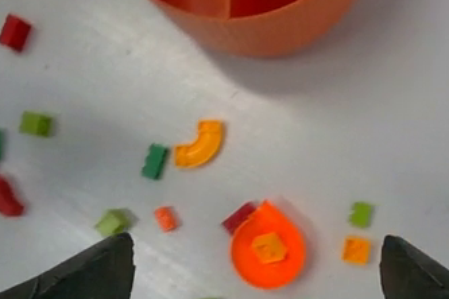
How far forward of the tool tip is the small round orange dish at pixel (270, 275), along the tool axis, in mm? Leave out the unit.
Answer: 88
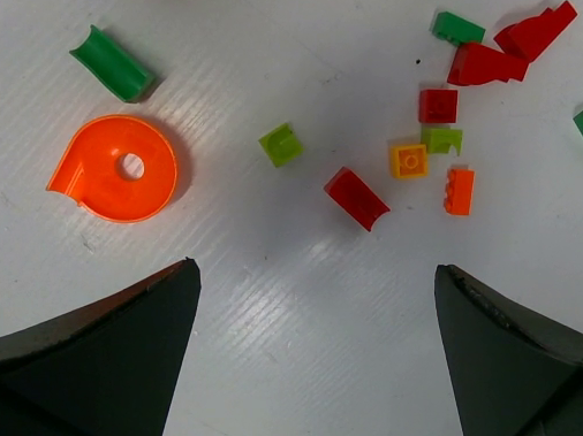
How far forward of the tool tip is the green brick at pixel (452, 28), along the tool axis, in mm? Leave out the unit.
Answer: 126
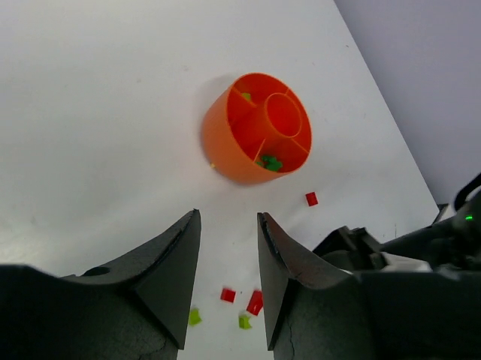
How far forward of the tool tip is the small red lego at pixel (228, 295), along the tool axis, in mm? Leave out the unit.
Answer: 55
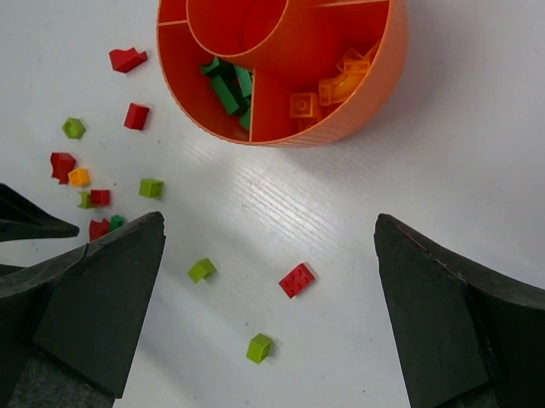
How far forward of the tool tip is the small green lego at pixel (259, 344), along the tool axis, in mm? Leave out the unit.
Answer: 13
